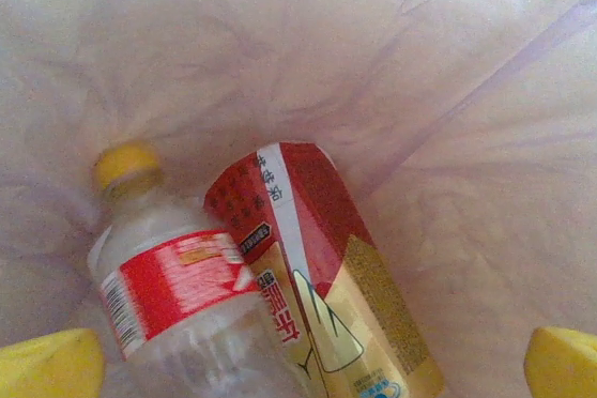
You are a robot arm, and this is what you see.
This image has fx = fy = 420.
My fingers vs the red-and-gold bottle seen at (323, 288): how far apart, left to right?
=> Right: 0.5cm
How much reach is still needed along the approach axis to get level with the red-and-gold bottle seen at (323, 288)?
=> 7.3cm
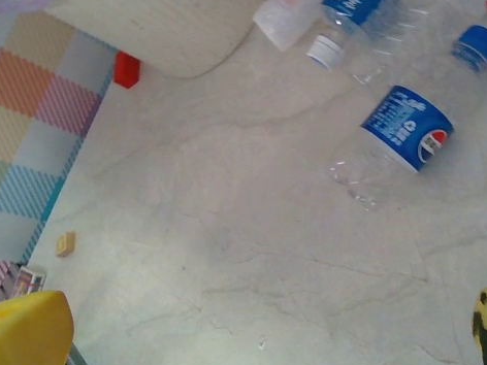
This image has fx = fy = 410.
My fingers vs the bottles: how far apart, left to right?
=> Right: 9.7cm
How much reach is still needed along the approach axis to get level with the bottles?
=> 19.9cm
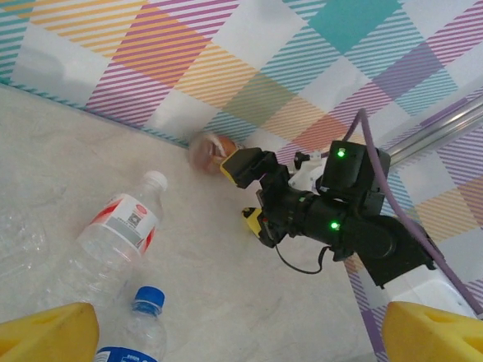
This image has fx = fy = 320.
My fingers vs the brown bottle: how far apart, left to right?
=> Left: 4.4cm
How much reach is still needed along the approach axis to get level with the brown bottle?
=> 42.4cm
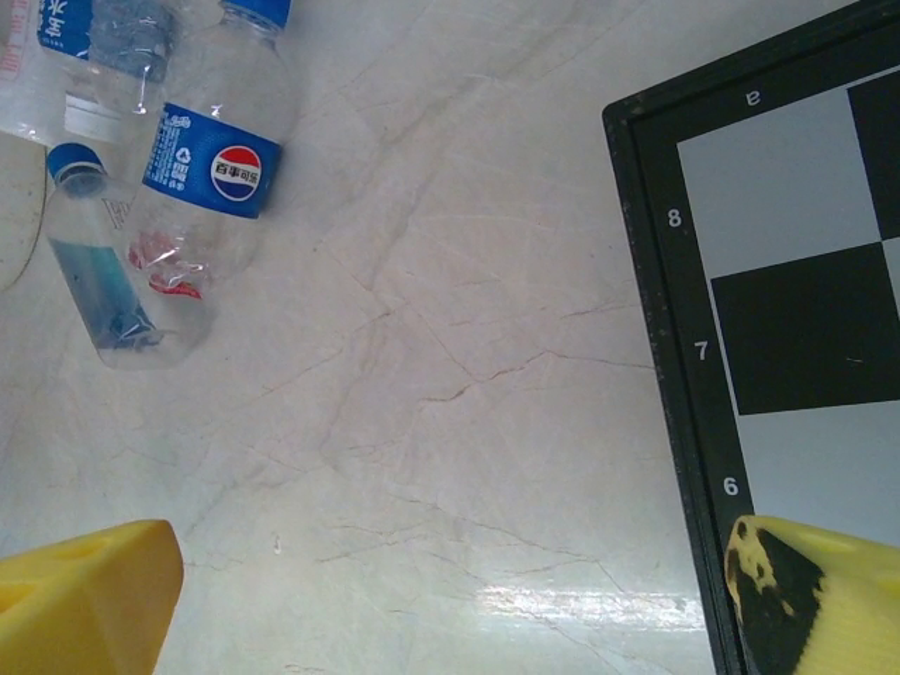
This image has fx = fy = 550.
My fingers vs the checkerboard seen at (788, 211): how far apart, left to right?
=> Right: 9.0cm
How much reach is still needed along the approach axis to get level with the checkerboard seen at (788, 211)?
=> 7.8cm
